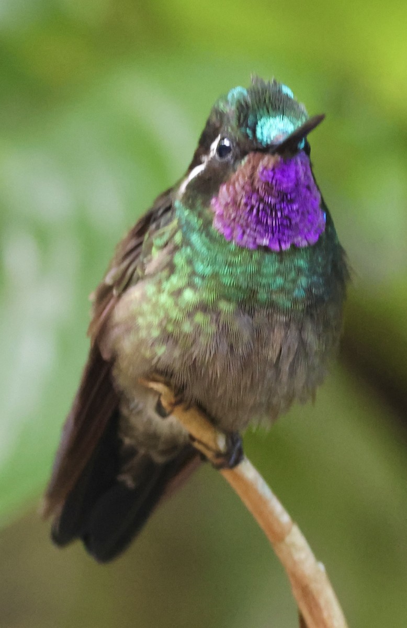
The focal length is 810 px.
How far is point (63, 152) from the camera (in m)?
0.155
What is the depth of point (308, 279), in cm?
13.0
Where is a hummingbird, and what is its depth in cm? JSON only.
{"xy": [201, 318], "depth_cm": 12.8}
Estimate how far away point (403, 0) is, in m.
0.130
